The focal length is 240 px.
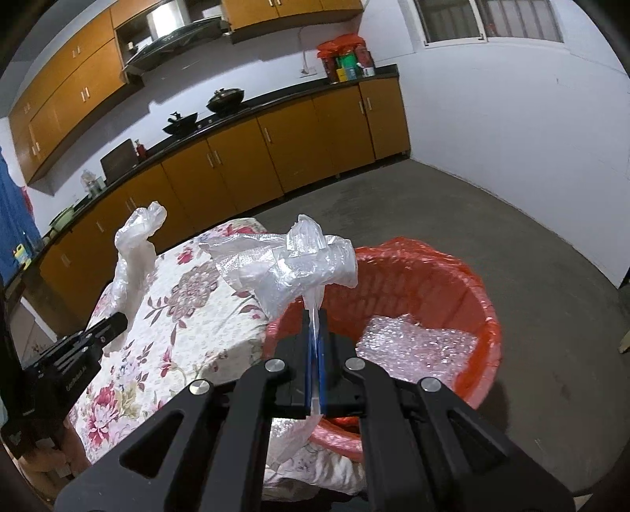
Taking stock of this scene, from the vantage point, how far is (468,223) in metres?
1.086

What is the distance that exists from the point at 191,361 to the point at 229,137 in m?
1.578

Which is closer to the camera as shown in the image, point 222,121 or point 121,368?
point 121,368

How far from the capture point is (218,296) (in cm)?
37.7

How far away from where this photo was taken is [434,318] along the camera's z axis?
343 millimetres

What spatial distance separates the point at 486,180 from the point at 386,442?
66.15 inches

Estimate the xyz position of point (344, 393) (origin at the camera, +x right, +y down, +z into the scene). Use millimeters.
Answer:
(10, 44, 69)

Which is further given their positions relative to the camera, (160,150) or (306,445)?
(160,150)

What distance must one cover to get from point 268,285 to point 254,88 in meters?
2.262

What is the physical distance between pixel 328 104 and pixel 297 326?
169.4 centimetres

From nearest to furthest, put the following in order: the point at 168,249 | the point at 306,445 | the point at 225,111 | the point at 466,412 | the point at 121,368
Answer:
the point at 466,412 < the point at 306,445 < the point at 121,368 < the point at 225,111 < the point at 168,249

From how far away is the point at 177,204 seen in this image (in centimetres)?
158.9

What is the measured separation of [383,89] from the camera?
59.96 inches

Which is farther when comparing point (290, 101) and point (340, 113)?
point (340, 113)

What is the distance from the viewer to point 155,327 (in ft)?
1.186

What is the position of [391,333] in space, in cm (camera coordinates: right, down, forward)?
(12.0, 12.1, 35.2)

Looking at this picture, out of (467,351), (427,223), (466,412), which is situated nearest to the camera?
(466,412)

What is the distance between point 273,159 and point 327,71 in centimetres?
106.4

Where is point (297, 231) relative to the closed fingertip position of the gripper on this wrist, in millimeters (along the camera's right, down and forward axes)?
(-11, -50, 4)

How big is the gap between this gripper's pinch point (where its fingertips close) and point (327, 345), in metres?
0.035

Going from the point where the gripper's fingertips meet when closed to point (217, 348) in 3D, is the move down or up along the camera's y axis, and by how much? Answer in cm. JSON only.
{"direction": "down", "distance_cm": 8.8}

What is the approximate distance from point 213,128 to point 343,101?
37.38 inches

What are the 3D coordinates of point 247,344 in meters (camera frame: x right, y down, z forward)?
(-0.084, 0.112, 0.285)

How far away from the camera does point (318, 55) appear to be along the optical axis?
164.0cm

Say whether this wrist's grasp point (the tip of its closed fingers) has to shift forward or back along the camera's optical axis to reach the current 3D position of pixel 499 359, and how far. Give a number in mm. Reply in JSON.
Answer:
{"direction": "forward", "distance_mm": 46}

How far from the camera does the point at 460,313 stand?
11.17 inches

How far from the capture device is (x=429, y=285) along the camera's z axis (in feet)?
1.083
